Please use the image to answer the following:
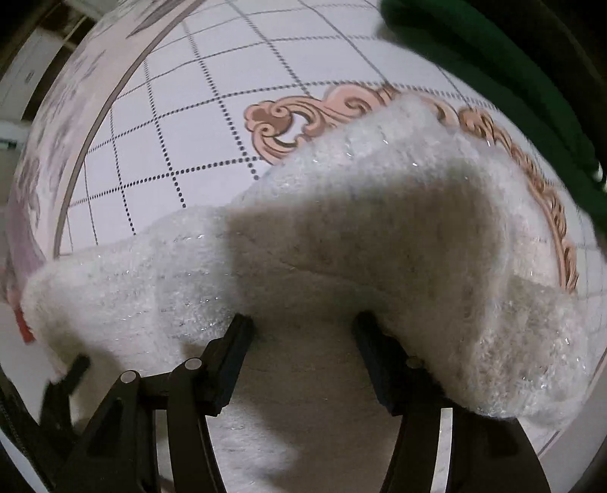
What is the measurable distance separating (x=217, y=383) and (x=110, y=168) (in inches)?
4.34

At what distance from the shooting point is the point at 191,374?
0.210 feet

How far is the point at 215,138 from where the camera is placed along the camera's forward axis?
76 millimetres

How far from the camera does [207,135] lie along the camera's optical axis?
76 mm

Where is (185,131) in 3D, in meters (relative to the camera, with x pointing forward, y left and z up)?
(0.077, 0.047, 0.050)

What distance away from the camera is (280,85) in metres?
0.073

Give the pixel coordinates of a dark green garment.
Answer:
[493,76]

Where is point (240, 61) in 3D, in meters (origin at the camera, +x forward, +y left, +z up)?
(0.072, 0.026, 0.082)

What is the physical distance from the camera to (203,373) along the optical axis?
0.067 metres

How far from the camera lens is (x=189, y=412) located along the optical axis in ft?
0.161

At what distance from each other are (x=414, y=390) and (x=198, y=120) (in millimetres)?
123

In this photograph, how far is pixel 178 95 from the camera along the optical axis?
0.075 metres

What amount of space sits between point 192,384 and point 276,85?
11.1cm

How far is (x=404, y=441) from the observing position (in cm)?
4.0
